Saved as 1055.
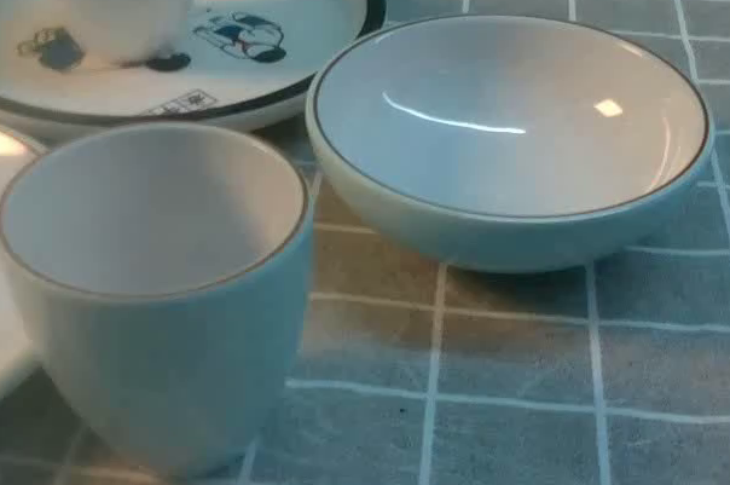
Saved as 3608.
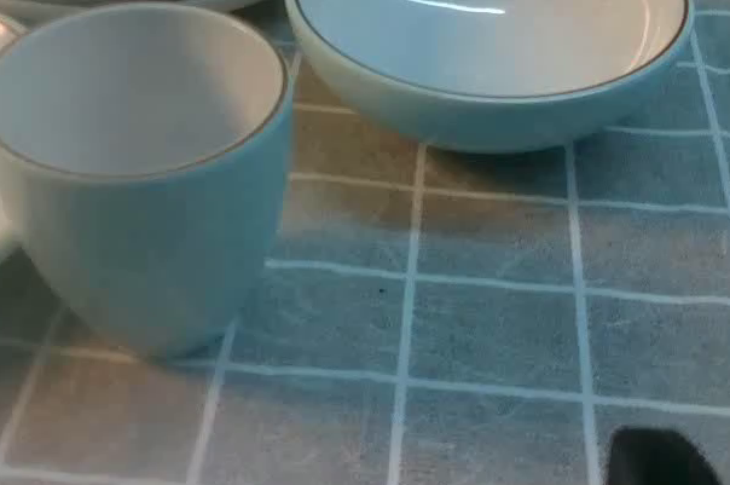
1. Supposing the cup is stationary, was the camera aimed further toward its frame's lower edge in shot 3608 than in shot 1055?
yes
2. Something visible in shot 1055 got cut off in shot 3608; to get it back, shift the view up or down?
up
